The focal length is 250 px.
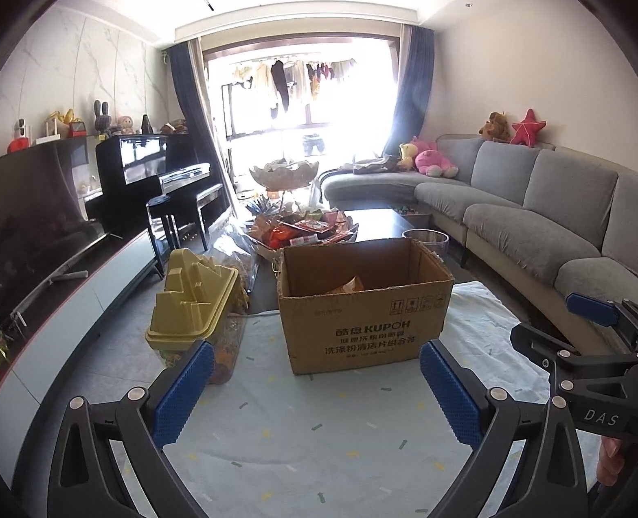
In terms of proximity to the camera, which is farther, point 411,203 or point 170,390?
point 411,203

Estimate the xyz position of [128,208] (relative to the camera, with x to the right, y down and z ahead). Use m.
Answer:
(-1.301, -0.366, 1.323)

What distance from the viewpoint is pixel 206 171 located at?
2235 millimetres

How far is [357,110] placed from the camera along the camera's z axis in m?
3.27

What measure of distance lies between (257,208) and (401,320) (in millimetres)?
774

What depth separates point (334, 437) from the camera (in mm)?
254

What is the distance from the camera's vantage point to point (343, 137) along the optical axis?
3.92m

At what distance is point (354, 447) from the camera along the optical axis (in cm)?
23.8

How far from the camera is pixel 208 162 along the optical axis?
92.77 inches

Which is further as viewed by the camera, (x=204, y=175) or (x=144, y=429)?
(x=204, y=175)

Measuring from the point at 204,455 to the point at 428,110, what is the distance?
3288 millimetres

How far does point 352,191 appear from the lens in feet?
6.30

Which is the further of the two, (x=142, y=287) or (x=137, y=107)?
(x=137, y=107)

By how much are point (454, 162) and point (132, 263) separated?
276.2 centimetres

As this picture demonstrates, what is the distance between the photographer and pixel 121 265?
1101 mm

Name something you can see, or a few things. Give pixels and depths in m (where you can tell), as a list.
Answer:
- yellow lid (194, 303): 0.326 m
- grey sofa (544, 221)
- orange snack packet (347, 286)
- open cardboard box (363, 319): 0.305 m

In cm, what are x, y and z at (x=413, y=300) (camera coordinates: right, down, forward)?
(11.9, 5.1, 29.7)

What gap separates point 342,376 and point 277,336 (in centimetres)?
14.7
